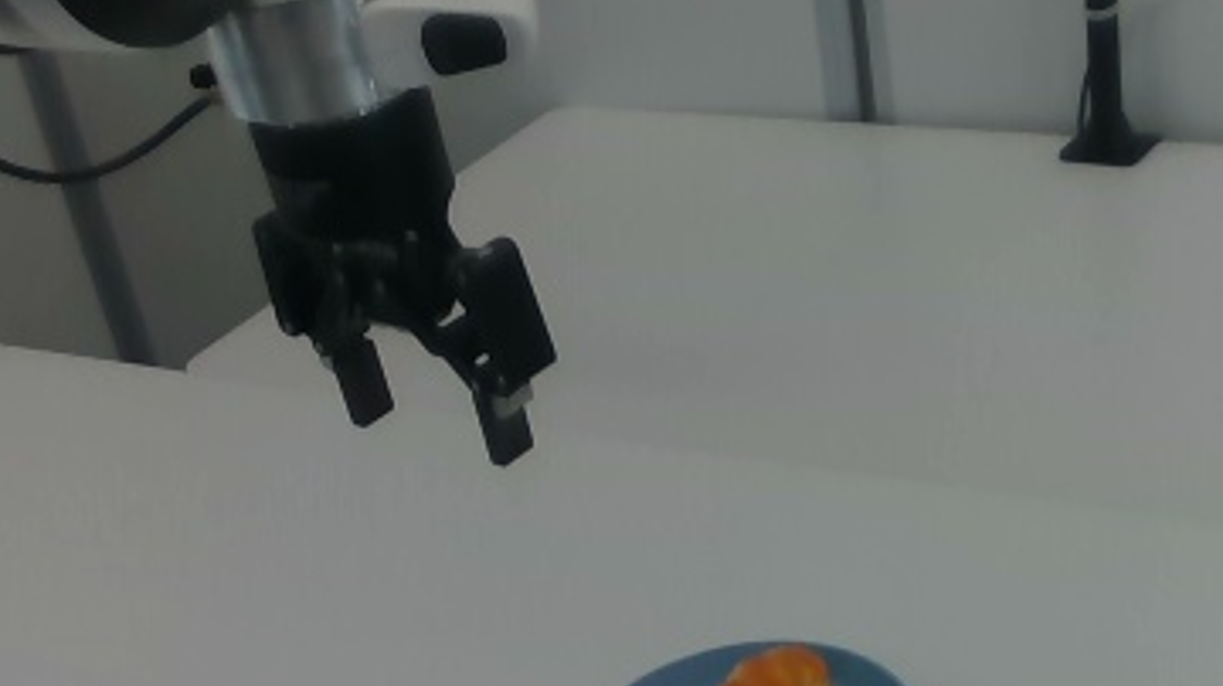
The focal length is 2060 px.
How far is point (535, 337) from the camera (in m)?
0.868
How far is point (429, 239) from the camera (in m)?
0.855
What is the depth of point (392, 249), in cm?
86.3
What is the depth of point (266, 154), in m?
0.835
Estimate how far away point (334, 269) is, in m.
0.881
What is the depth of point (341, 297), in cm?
88.9
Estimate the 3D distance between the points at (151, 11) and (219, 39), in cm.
9.1
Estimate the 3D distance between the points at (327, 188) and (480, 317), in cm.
7.9
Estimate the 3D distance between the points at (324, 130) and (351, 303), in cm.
8.9
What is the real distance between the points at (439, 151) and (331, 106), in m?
0.060
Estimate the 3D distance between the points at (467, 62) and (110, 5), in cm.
15.5
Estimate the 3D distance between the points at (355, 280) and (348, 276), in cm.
0.5
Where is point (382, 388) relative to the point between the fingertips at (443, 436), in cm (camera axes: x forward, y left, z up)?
2.3, 3.2, 2.4
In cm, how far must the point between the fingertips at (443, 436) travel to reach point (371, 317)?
6.7
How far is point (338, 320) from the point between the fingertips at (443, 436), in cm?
7.1
